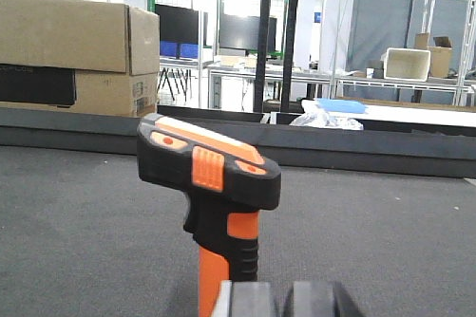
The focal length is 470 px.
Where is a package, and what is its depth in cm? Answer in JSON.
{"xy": [54, 54], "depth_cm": 93.7}
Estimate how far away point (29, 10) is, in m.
0.910
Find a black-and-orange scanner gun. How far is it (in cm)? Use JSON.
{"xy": [229, 182], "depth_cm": 30.8}
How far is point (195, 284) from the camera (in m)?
0.480
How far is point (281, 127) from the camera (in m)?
0.963
